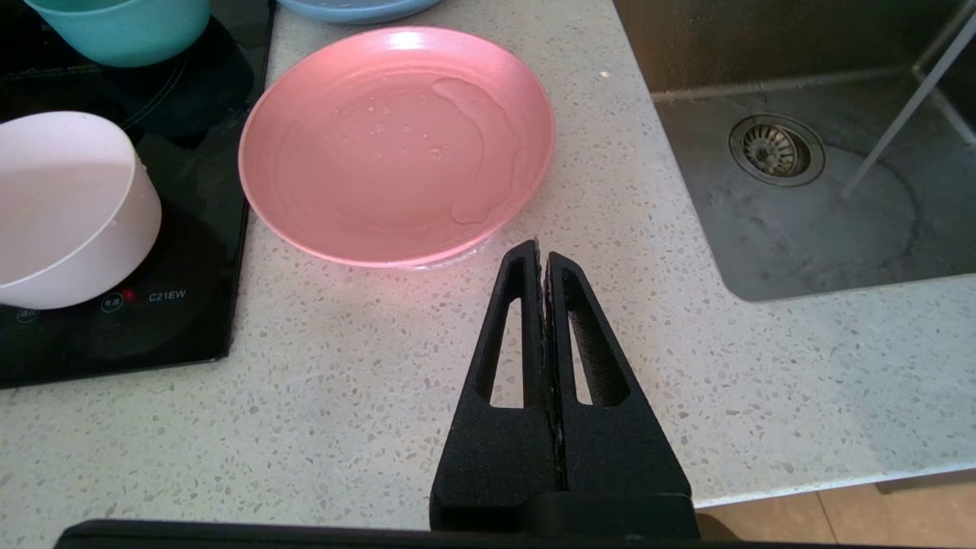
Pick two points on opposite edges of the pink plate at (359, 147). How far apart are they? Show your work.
Physical span ≈ 18.9 cm
Endpoints: (239, 147), (553, 147)
Span in pixels = 553 − 239 = 314 px
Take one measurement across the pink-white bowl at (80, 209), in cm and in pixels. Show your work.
Physical span ≈ 11.5 cm
Endpoints: (80, 112), (80, 303)
Span in pixels = 303 − 112 = 191 px
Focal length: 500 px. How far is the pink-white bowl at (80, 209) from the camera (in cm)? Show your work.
Distance = focal length × physical span / span in pixels = 500 × 11.5 / 191 = 30.1 cm
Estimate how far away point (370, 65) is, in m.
0.373
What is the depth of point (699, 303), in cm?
29.8
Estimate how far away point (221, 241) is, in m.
0.323
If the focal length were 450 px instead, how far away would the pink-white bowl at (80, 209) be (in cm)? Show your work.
Distance = focal length × physical span / span in pixels = 450 × 11.5 / 191 = 27.1 cm
